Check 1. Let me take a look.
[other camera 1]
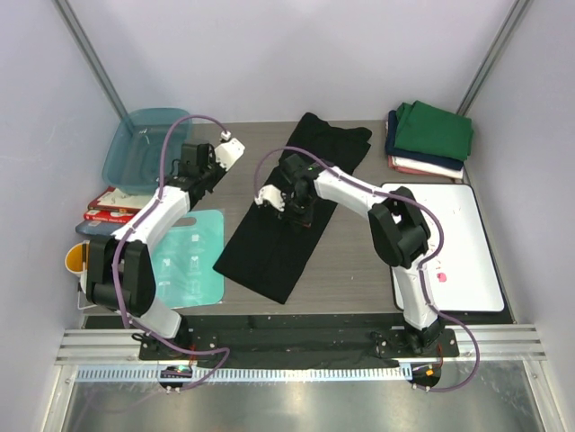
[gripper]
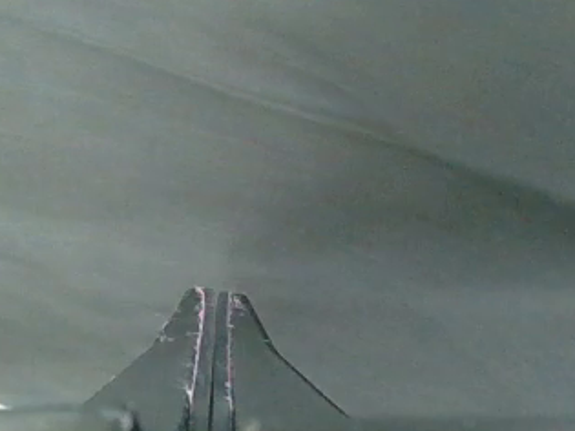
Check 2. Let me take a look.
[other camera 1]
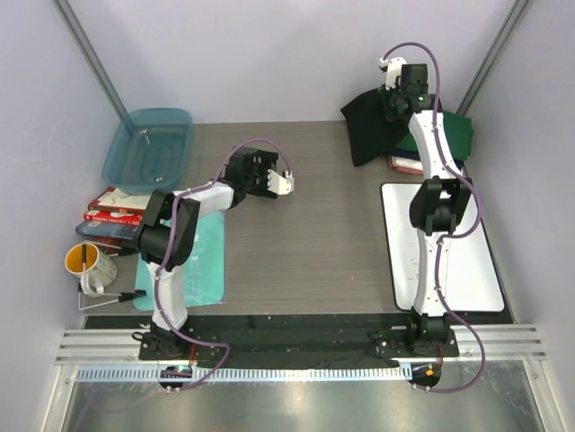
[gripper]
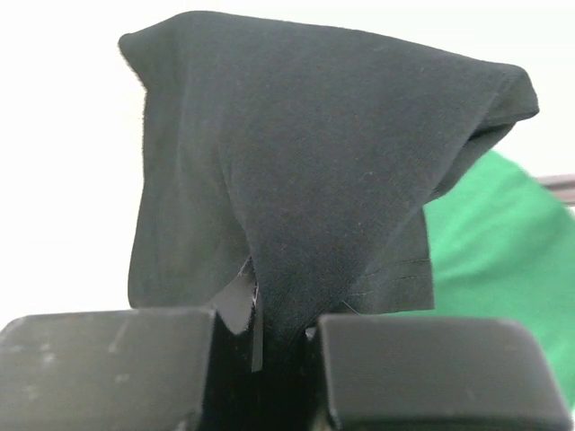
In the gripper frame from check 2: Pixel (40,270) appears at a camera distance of 0.29 m.
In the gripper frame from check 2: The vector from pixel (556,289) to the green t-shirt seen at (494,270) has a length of 0.05 m.
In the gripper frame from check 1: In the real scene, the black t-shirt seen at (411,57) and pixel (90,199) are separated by 0.08 m, point to point.
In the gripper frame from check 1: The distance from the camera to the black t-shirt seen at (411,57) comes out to 0.14 m.
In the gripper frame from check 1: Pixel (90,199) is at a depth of 0.16 m.
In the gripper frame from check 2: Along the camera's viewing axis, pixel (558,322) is 0.26 m out.
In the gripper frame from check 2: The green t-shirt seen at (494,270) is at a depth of 0.27 m.
